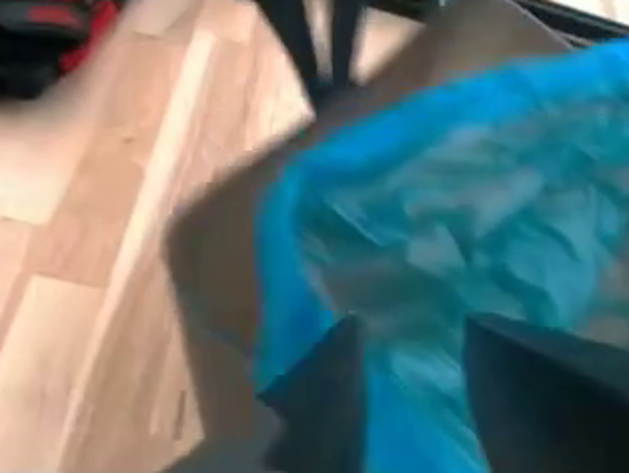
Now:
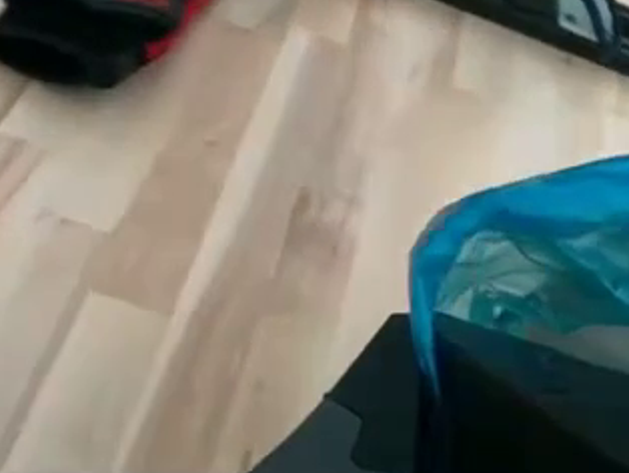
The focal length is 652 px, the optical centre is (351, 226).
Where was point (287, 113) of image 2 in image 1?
[197, 107]
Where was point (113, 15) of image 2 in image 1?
[27, 33]
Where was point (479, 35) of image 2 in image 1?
[369, 22]
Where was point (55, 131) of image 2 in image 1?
out of view
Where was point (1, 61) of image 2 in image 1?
out of view
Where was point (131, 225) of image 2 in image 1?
[63, 216]
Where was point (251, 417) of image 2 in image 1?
[184, 365]
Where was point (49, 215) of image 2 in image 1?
out of view
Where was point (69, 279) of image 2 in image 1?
[12, 266]
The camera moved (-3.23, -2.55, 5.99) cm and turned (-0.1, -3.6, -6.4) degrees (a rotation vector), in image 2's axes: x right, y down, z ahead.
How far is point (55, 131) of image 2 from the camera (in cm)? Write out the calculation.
Match in image 1: out of view, so can't triangulate
Depth by eye ≈ 37.9 cm
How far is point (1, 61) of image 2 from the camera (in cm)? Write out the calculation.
Match in image 1: out of view, so can't triangulate
Depth by eye ≈ 38.6 cm
